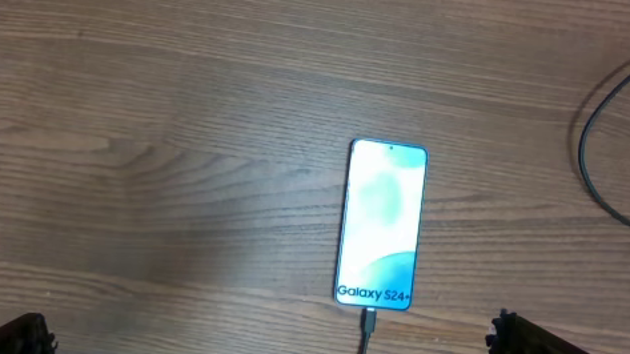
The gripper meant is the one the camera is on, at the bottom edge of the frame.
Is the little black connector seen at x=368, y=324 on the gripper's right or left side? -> Right
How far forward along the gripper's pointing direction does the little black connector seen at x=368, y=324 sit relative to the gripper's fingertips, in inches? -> 9.5 inches
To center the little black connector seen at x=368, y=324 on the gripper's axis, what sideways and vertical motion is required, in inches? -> Right 4.0 inches; down 8.9 inches
